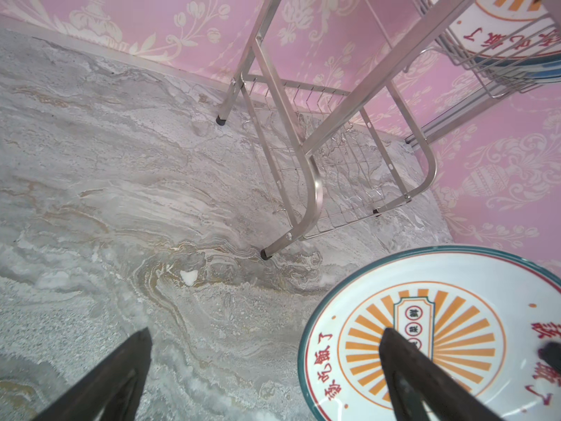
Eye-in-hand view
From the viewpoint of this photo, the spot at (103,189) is 26.9 centimetres away.
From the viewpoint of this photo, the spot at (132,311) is 24.4 centimetres away.
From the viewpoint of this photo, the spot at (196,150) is 35.8 centimetres away.
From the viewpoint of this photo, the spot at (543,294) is 16.4 centimetres away.
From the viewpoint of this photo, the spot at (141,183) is 29.5 centimetres away.
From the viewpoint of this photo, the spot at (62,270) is 22.3 centimetres away.
